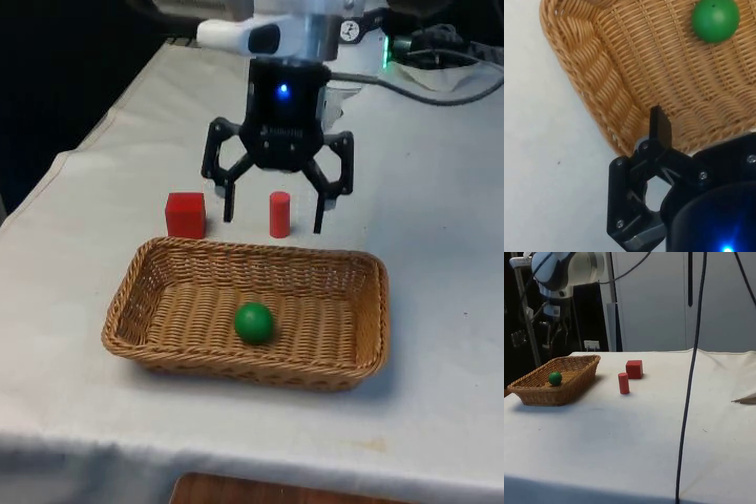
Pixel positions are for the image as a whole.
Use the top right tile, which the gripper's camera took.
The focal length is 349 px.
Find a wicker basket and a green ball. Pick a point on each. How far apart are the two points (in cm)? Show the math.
Wicker basket: pixel (597, 86), depth: about 33.6 cm
Green ball: pixel (715, 17), depth: about 33.0 cm
Gap across the image: about 12.9 cm
Depth gap = 33.6 - 33.0 = 0.6 cm
Straight-line distance = sqrt(gap across the image^2 + depth gap^2) = sqrt(12.9^2 + 0.6^2) = 12.9 cm
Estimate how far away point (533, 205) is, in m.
0.471
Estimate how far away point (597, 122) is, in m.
0.336
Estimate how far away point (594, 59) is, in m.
0.340
